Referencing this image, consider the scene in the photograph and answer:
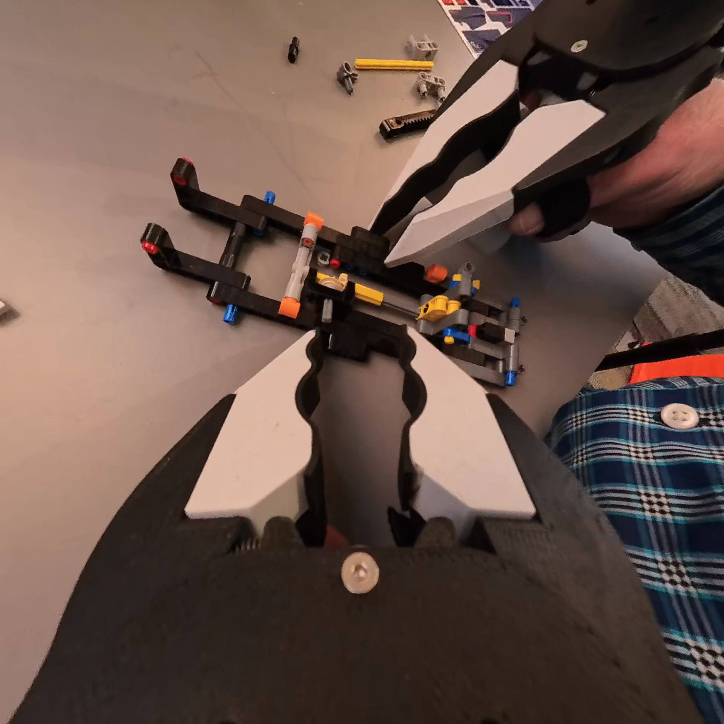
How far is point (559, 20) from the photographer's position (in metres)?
0.133

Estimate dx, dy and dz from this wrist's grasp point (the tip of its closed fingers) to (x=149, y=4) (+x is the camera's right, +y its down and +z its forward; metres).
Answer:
(-0.117, -0.180, 0.015)

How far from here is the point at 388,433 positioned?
0.514ft

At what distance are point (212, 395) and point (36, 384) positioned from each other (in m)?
0.059

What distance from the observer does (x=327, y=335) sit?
0.500 feet

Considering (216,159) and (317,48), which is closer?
(216,159)

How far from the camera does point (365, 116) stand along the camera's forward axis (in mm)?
204

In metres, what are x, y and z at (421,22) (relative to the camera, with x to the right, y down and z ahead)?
(0.049, -0.281, 0.251)

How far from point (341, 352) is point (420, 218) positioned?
0.075 meters

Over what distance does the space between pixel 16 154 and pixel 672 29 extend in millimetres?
260

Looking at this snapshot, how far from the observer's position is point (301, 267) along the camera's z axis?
14.9 cm

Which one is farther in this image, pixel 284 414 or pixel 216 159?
pixel 216 159

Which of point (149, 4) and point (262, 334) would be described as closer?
point (262, 334)

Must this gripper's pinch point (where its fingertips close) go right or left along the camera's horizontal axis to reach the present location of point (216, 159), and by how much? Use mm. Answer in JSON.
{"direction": "left", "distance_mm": 76}

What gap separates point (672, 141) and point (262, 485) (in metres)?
0.217

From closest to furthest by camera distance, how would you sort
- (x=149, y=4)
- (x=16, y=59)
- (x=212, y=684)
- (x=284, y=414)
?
(x=212, y=684) → (x=284, y=414) → (x=16, y=59) → (x=149, y=4)

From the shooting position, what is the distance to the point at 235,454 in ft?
0.242

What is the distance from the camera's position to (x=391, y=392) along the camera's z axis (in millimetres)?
163

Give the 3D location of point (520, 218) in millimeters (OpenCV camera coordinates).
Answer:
(78, -70, 149)

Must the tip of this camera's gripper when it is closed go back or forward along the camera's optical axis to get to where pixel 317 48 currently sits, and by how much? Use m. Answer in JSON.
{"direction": "forward", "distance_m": 0.051}

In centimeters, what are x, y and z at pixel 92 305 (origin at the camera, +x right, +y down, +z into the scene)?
(-11.0, -2.3, 12.4)

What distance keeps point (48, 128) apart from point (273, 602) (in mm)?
207

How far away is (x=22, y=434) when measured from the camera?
10.8 centimetres

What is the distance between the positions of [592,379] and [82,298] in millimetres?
1581

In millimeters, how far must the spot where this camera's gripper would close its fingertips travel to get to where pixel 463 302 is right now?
74

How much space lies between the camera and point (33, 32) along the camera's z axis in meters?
0.141

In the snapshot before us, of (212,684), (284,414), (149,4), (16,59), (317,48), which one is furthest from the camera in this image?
(317,48)
